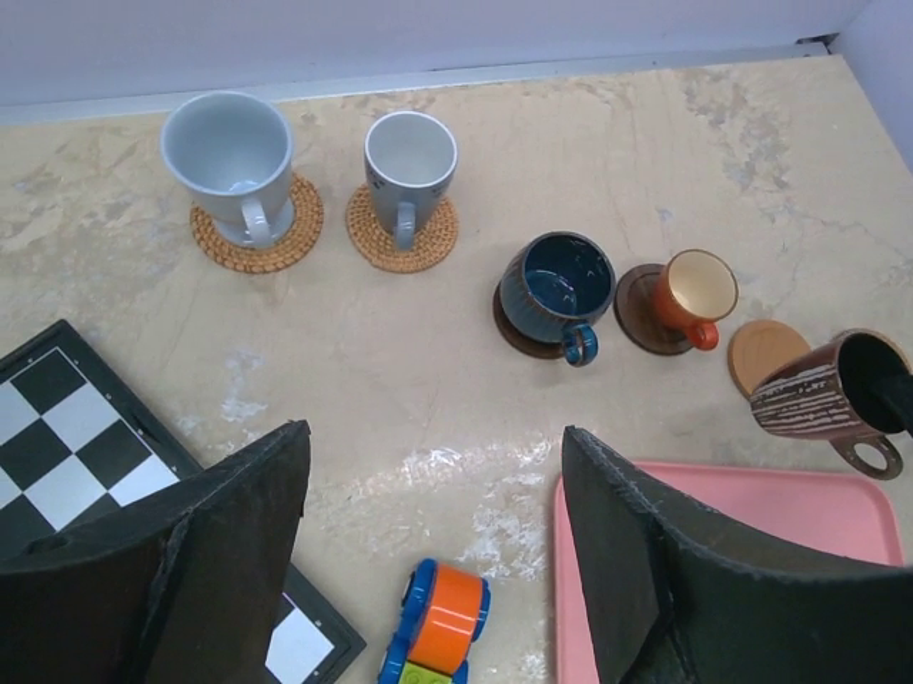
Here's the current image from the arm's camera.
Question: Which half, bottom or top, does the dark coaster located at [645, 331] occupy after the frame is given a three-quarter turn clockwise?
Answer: top

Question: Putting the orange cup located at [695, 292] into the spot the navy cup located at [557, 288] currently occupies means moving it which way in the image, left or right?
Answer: left

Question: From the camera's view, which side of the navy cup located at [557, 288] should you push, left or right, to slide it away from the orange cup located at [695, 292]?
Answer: right

